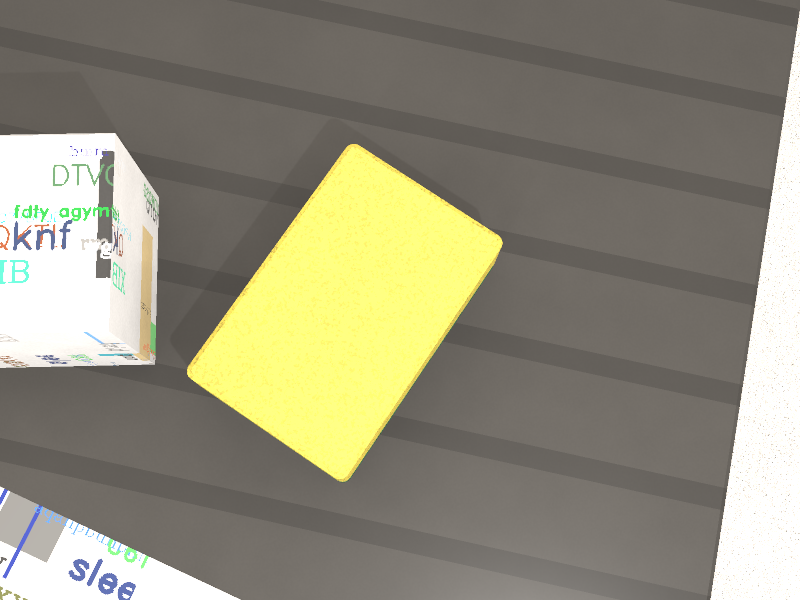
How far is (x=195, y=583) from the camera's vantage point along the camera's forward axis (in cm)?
39.6

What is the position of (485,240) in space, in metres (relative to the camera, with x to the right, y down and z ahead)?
(0.031, -0.022, 0.390)

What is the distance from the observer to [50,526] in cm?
40.0

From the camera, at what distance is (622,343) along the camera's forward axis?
418mm

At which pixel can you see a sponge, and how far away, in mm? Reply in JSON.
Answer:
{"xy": [346, 312], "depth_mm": 383}

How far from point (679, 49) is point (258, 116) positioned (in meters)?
0.176

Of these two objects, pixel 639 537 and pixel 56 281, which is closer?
pixel 56 281

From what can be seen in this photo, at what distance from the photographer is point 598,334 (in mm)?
418

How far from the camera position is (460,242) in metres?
0.389

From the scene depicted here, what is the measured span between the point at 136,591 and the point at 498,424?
148mm

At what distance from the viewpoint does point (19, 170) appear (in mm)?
352

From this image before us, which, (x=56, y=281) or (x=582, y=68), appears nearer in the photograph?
(x=56, y=281)

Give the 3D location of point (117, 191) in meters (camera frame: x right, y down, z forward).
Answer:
(-0.094, -0.036, 0.358)

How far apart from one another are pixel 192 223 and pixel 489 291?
0.121 m

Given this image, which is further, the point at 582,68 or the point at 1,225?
the point at 582,68

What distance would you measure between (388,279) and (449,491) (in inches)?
3.34

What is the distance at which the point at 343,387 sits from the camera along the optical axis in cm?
37.8

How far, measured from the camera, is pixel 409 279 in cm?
38.6
